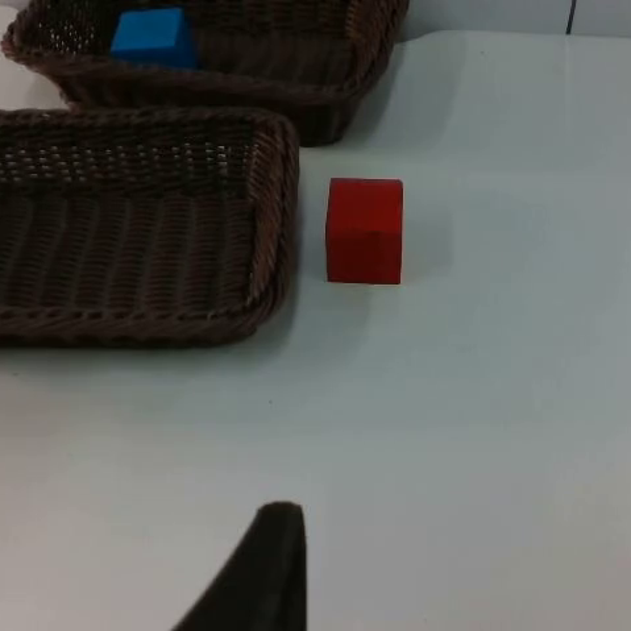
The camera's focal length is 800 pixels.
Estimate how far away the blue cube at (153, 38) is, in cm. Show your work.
Physical span ≈ 5.9 cm
Endpoints: (113, 38), (192, 38)
Span in pixels = 192 - 113 = 79 px
Distance = focal length · physical span / span in pixels = 800 · 5.9 / 79 = 59.7 cm
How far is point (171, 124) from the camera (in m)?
0.547
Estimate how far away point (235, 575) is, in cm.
9.3
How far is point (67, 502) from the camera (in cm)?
42.8
